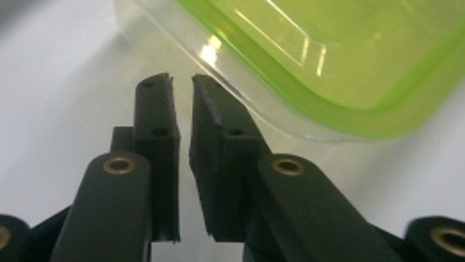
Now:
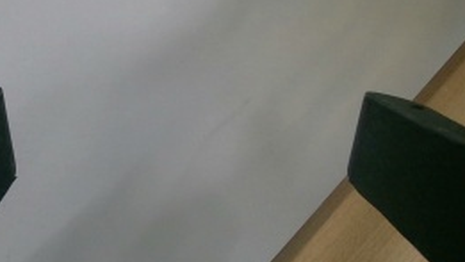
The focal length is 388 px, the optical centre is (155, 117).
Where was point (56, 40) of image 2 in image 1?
out of view
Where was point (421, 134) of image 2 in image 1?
on the gripper
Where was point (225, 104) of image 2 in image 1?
out of view
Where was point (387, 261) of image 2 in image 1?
out of view
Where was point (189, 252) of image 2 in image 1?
out of view
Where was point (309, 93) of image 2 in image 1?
out of view
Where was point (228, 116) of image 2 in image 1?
out of view
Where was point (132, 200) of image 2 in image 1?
out of view
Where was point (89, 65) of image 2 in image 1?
out of view
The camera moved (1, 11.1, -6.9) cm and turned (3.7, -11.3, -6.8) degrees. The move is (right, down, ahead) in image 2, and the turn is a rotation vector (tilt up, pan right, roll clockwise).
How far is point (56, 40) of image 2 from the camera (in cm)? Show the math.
Same point in image 1: out of view, so can't triangulate
Estimated depth ≈ 17.2 cm
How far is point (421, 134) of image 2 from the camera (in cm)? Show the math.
Same point in image 1: it moves with the camera, so can't triangulate
Estimated depth ≈ 7.6 cm
